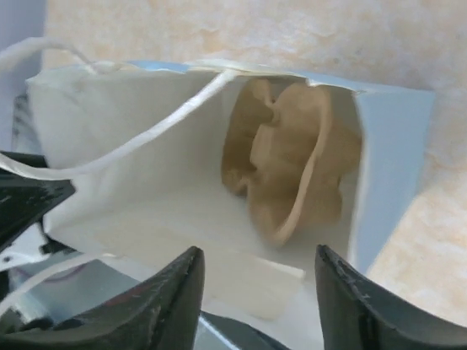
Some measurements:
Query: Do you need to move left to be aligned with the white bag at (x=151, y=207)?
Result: Yes.
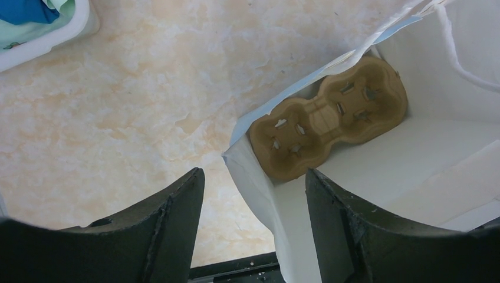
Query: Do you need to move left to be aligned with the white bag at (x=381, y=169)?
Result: No.
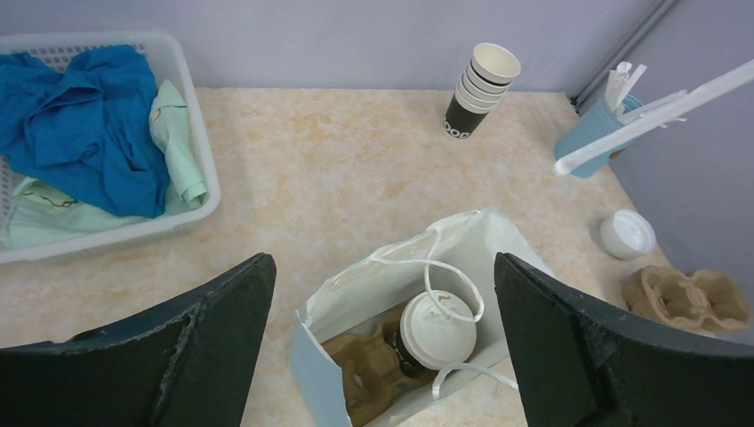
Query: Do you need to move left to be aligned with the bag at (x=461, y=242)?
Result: No.
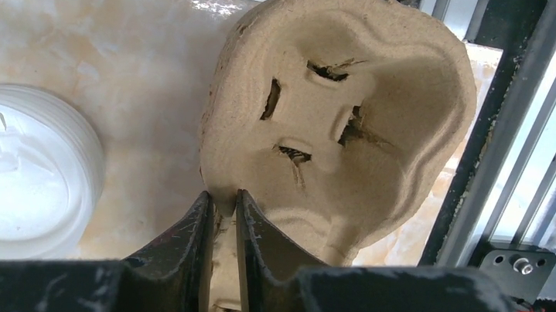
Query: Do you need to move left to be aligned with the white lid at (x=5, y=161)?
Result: Yes.
